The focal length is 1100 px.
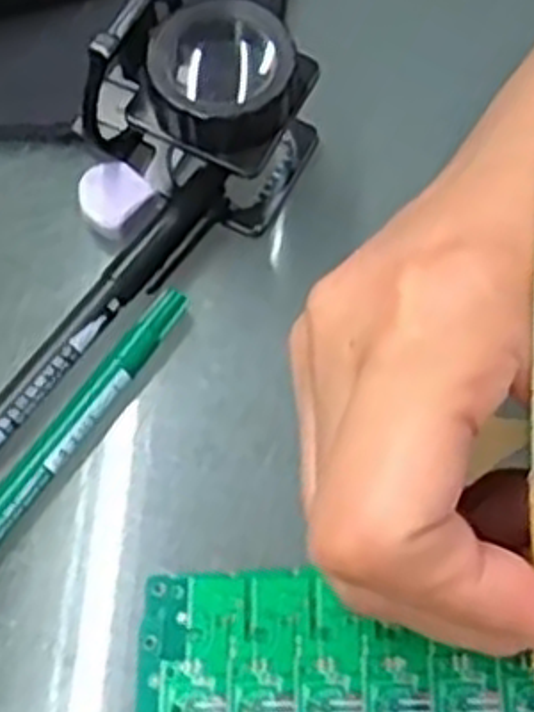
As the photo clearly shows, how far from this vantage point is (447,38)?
34.5 cm

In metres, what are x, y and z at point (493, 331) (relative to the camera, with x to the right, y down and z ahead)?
(0.037, -0.004, 0.181)

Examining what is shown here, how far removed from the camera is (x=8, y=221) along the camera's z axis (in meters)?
0.322

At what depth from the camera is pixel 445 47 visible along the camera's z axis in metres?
0.345

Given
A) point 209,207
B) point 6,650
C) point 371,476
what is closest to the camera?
point 371,476

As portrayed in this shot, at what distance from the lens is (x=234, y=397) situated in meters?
0.294

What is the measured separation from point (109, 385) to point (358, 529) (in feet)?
0.416

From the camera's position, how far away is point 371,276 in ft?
0.643

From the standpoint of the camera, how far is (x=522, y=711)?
0.702ft

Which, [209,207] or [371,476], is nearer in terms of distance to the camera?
[371,476]

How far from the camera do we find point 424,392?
0.178 meters

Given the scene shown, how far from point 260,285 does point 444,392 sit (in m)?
0.137

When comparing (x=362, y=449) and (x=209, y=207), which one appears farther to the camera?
(x=209, y=207)

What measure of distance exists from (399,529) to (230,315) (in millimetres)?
141

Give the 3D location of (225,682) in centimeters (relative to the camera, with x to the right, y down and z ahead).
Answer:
(-0.8, 6.3, 22.0)

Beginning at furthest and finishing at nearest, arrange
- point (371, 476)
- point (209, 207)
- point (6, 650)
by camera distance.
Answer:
point (209, 207) → point (6, 650) → point (371, 476)

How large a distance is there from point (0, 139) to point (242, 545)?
150 mm

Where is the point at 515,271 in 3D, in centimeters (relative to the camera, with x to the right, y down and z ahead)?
(4.2, -1.4, 18.5)

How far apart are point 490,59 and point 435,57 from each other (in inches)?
0.71

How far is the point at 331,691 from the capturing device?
21.8 centimetres

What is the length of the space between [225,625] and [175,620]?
0.010 meters

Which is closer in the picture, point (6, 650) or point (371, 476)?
point (371, 476)

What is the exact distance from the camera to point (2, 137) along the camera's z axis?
336mm
